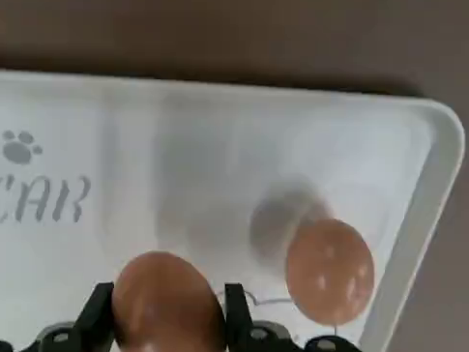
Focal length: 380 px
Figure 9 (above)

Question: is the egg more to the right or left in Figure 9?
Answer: right

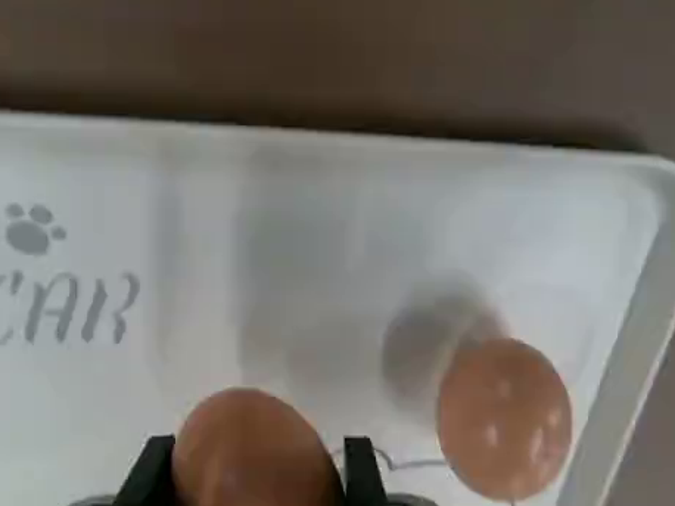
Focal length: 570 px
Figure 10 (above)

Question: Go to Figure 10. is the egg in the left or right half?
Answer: right

